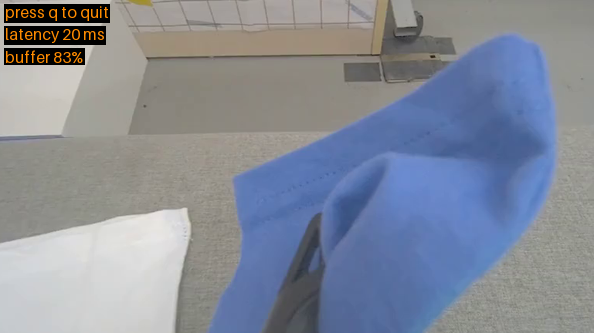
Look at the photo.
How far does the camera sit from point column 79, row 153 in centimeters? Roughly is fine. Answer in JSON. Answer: {"value_cm": 27}
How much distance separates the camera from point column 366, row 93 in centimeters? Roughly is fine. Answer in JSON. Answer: {"value_cm": 72}
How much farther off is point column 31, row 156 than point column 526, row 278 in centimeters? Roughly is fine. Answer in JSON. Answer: {"value_cm": 8}
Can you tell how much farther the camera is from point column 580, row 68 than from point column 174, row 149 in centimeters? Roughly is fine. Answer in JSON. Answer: {"value_cm": 47}
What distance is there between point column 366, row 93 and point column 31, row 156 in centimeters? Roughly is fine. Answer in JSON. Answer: {"value_cm": 57}
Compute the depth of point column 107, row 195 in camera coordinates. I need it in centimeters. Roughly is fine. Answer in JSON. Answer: {"value_cm": 24}
